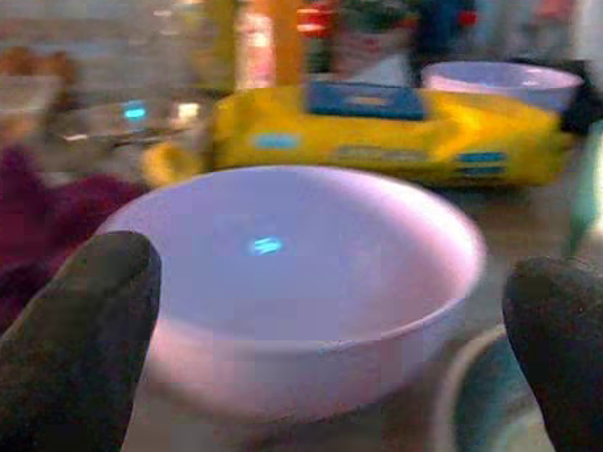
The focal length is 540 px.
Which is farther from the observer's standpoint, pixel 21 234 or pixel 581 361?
pixel 21 234

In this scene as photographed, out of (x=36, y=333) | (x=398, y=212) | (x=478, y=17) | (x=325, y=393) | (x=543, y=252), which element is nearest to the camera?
(x=36, y=333)

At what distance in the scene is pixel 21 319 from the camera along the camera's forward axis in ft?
0.221

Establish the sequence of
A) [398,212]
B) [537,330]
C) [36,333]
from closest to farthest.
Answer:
[36,333] → [537,330] → [398,212]

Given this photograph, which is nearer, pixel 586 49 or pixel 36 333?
pixel 36 333

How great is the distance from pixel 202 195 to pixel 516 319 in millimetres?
175

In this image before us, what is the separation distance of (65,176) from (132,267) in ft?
1.059

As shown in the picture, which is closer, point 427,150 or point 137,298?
point 137,298

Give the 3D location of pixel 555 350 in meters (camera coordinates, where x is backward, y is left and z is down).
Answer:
(-0.081, -0.039, 0.019)

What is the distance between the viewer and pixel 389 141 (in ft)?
1.183

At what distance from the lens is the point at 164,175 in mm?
293

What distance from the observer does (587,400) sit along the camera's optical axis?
0.073 m

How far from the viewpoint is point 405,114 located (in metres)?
0.383

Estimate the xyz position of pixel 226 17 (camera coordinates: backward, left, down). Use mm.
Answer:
(-614, 86, -240)

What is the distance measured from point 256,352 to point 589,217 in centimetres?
16.7

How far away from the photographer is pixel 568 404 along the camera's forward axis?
0.254 ft

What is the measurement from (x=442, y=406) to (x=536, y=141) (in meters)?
0.247

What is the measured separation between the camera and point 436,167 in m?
0.358

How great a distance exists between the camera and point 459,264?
0.196 m

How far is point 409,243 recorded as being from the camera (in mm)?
227

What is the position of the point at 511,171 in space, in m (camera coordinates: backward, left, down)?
(-0.361, -0.143, -0.037)

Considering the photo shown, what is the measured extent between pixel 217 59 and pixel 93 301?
600mm

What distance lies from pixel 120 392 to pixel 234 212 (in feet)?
0.569
